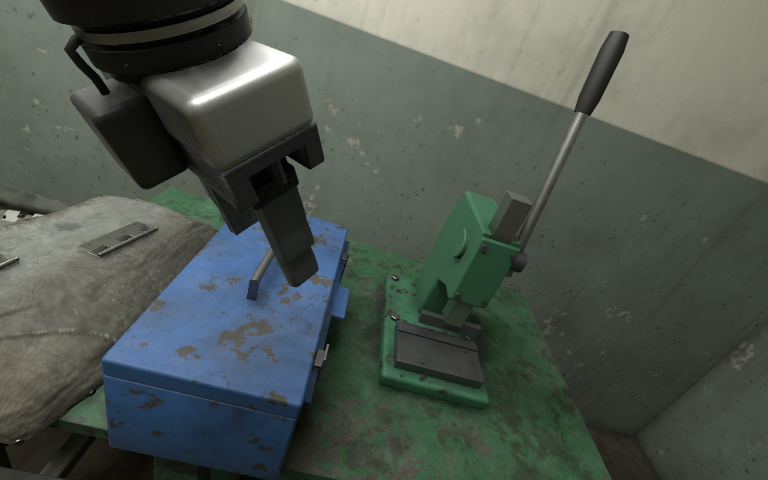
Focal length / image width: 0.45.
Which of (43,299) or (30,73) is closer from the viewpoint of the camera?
(43,299)

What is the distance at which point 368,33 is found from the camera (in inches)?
35.52

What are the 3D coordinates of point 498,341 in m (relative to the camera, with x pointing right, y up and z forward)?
(0.260, -0.230, 0.822)

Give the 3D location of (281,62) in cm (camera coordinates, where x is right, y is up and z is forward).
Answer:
(-3.8, 6.5, 13.2)

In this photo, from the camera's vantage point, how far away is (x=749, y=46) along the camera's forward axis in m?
0.887

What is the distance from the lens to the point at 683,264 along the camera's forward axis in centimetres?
119.8

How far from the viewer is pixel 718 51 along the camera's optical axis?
894mm

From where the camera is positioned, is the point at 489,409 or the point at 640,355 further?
the point at 640,355

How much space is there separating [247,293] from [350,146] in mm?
672

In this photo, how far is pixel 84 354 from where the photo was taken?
45.9 cm

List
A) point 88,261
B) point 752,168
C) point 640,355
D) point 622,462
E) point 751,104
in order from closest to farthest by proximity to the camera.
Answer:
point 88,261 → point 751,104 → point 752,168 → point 640,355 → point 622,462

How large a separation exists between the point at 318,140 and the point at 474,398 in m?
0.592

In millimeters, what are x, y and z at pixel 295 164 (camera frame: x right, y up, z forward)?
(-263, 224, 1076)

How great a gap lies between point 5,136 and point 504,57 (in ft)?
4.710

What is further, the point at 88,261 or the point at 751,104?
the point at 751,104

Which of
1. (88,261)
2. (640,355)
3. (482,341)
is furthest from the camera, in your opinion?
(640,355)

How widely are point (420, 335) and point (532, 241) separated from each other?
0.673 metres

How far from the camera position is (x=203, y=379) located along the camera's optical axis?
364mm

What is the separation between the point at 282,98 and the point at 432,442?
1.874ft

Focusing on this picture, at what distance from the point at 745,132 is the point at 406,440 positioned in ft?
3.949

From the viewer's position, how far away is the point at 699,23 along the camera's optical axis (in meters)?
0.867

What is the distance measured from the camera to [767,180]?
1049mm

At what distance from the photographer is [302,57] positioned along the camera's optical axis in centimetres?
93.4
